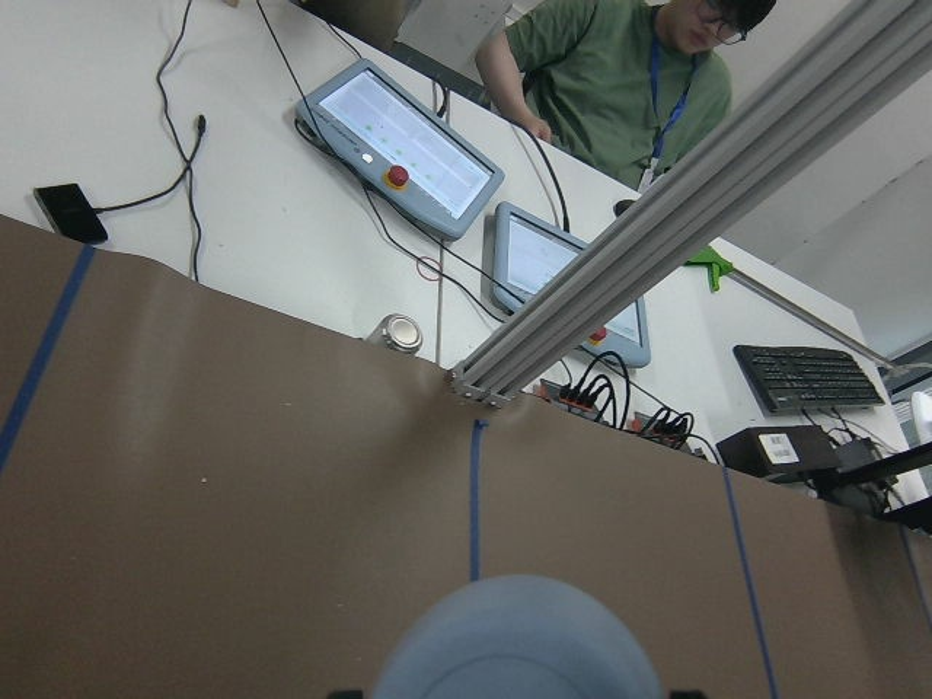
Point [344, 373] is 0.0 cm above the table.
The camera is 54.6 cm above the table.
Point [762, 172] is 38.0 cm above the table.
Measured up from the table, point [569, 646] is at 40.6 cm.
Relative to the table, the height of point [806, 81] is 43.9 cm.
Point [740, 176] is 36.9 cm above the table.
